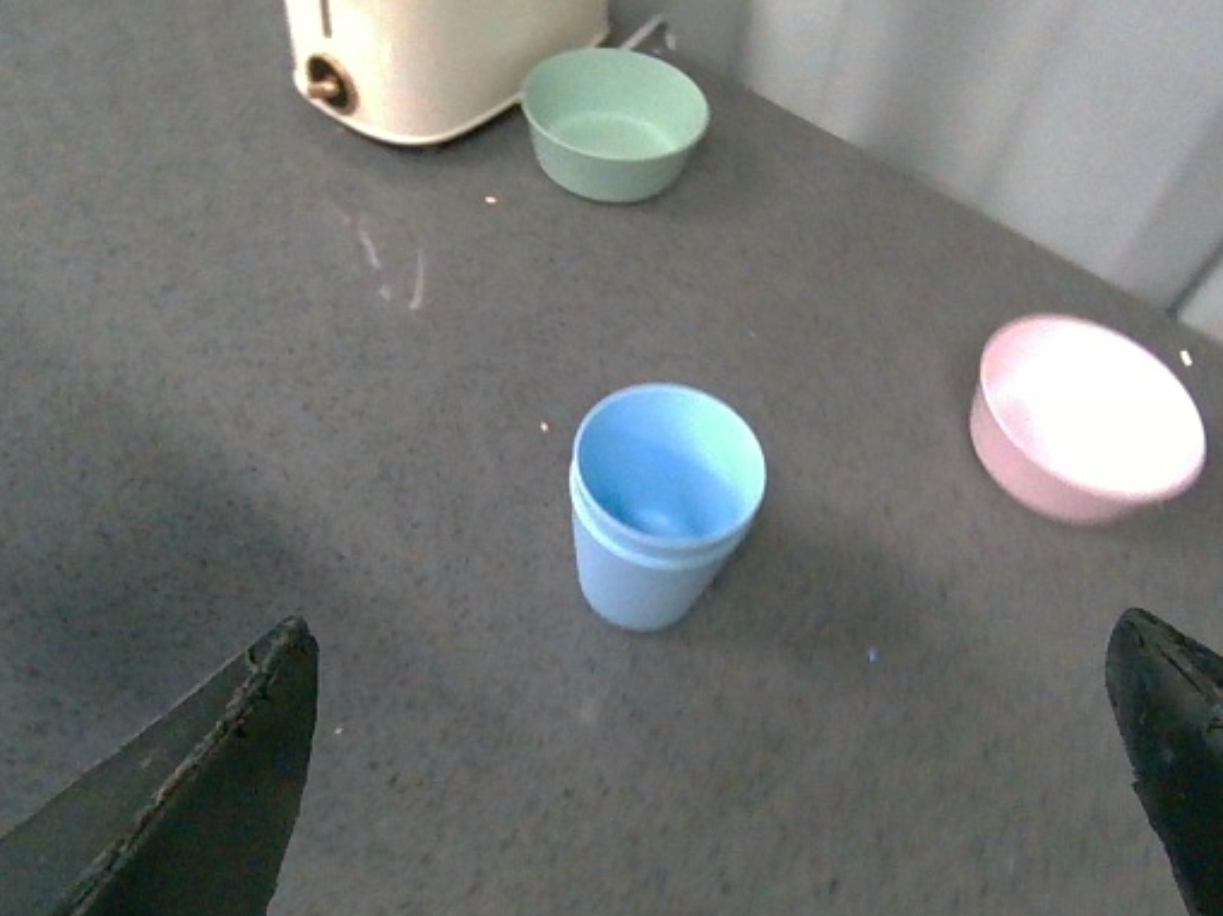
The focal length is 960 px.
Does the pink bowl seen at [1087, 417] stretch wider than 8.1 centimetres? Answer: Yes.
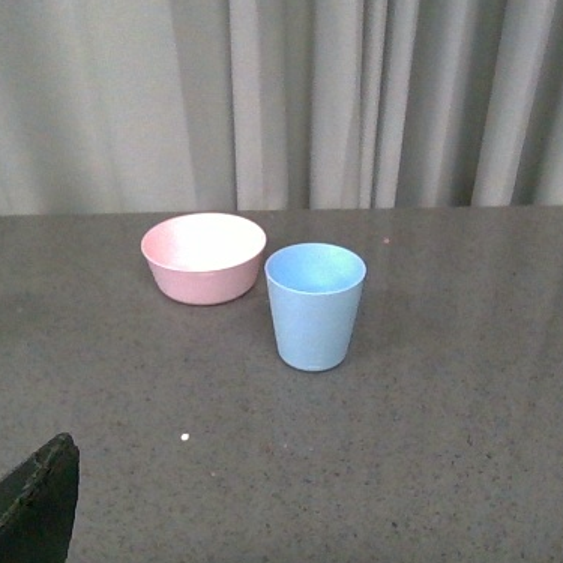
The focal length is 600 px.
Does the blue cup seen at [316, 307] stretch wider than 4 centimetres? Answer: Yes.
